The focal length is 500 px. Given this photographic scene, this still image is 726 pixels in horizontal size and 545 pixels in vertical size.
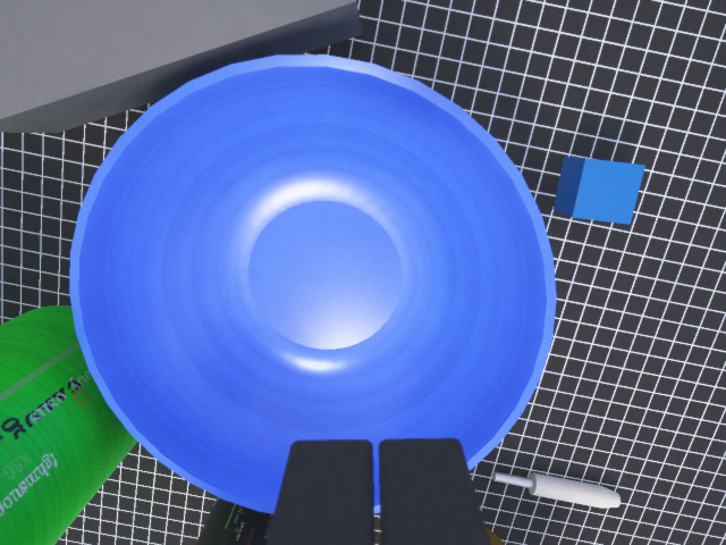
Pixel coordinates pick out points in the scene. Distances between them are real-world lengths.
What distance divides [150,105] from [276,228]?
0.067 m

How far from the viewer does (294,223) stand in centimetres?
19.7

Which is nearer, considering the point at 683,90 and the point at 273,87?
the point at 273,87

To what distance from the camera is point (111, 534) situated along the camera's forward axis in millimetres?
245

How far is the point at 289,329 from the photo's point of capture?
209 mm

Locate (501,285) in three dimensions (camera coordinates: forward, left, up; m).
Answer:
(0.176, -0.049, -0.005)

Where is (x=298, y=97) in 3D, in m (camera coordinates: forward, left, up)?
(0.159, 0.020, 0.056)

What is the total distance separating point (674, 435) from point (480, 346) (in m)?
0.109

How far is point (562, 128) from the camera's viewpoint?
18.8cm

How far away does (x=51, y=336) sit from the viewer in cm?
18.4

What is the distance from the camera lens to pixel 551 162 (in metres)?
0.192

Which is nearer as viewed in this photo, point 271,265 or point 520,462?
point 271,265

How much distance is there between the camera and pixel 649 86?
18.3 centimetres

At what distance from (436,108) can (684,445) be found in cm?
19.0

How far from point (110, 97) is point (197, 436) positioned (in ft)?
0.404

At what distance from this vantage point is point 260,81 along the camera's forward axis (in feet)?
0.483

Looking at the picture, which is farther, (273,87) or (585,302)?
(585,302)
